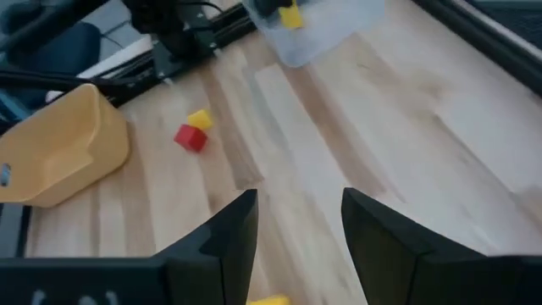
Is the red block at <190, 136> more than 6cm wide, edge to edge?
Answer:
Nope.
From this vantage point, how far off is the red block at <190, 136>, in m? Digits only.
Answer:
0.401
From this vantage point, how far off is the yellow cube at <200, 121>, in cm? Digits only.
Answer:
42.8
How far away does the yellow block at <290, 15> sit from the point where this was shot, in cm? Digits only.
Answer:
46.0
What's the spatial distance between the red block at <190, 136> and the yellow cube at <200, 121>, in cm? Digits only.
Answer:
3.8
